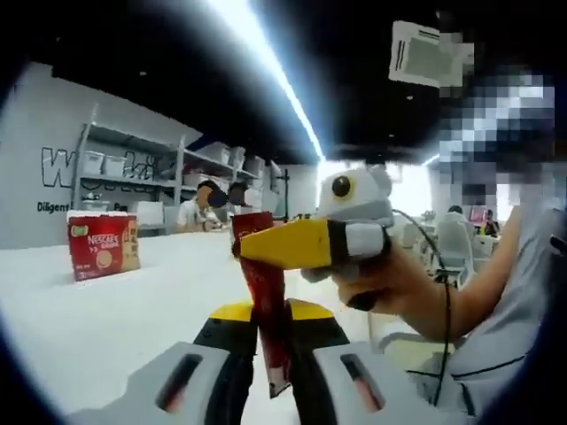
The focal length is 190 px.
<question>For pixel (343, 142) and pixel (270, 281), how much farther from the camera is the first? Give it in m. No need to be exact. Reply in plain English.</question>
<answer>By about 4.0 metres.</answer>
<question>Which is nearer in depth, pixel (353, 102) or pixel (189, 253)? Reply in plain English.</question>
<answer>pixel (189, 253)</answer>
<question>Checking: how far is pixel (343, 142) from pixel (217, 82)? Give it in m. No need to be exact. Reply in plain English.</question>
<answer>Roughly 3.2 metres.</answer>
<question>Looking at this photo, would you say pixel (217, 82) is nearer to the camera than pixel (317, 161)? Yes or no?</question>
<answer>yes</answer>
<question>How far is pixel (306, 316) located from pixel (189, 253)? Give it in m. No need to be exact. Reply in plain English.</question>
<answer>Straight line: 0.8 metres.</answer>
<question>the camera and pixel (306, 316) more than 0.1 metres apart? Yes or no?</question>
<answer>no</answer>
